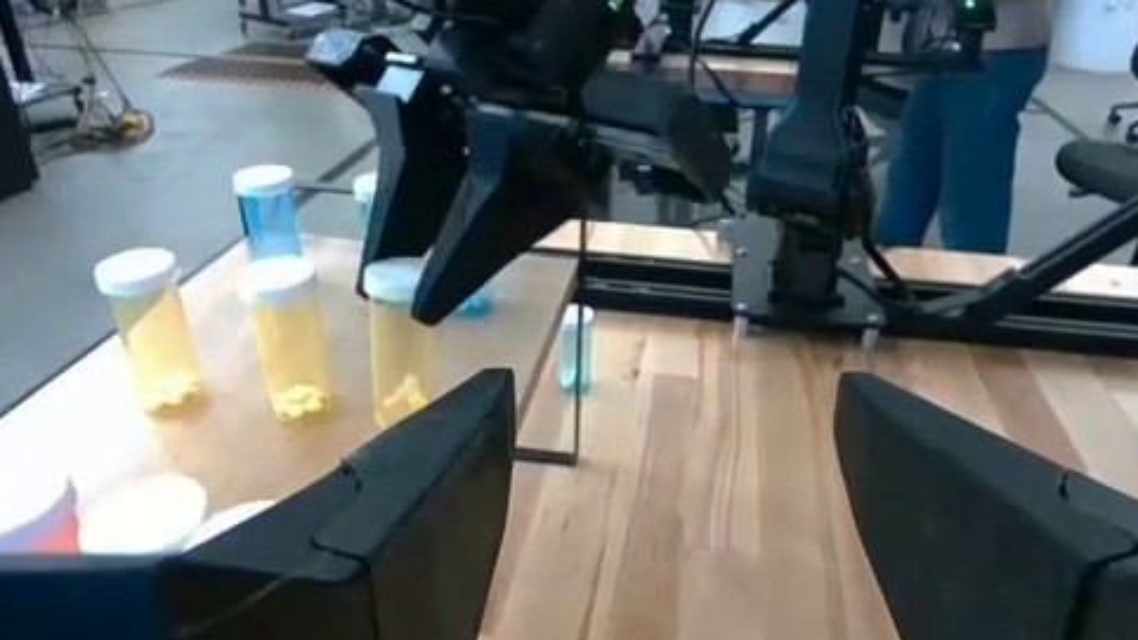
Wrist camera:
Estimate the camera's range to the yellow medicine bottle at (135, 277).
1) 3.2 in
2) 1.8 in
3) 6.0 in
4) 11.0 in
4) 11.0 in

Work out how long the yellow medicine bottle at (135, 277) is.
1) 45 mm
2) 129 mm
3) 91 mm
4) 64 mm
4) 64 mm

